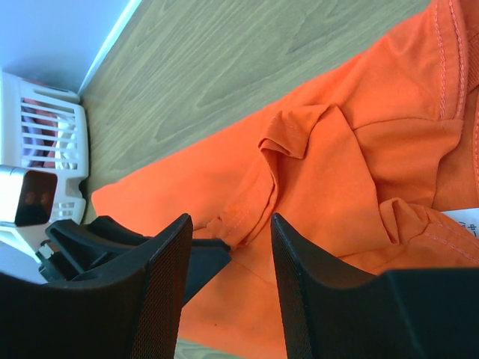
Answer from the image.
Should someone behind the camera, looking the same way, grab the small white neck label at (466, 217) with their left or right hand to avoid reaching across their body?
right
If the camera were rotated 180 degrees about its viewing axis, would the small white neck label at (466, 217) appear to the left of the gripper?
yes
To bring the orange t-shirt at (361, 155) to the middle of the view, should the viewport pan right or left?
right
